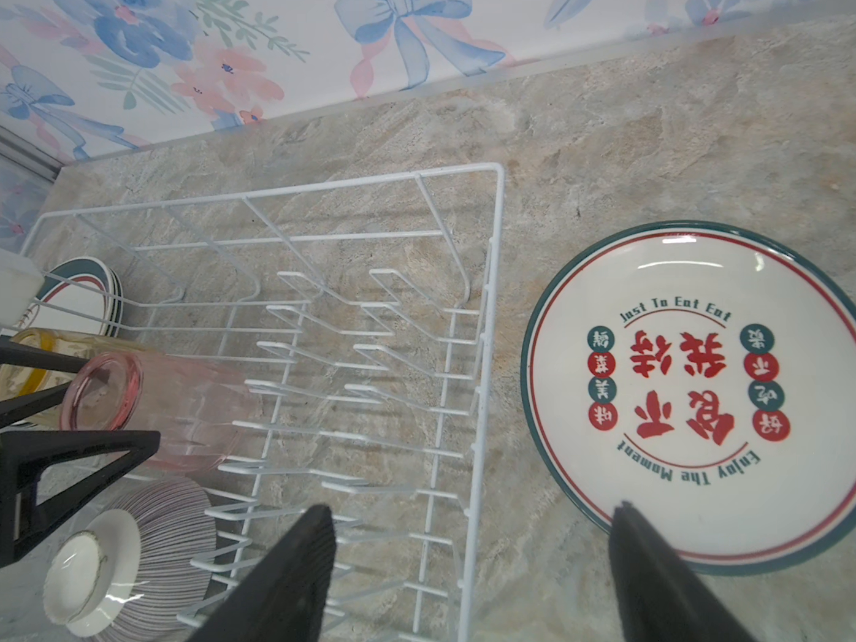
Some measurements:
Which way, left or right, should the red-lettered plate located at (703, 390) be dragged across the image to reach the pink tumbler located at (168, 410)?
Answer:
left
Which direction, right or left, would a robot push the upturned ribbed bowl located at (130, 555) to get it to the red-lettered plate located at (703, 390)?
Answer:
right
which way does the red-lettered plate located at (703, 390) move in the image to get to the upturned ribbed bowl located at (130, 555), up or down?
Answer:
down
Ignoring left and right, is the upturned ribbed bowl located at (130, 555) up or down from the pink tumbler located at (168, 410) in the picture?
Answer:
down
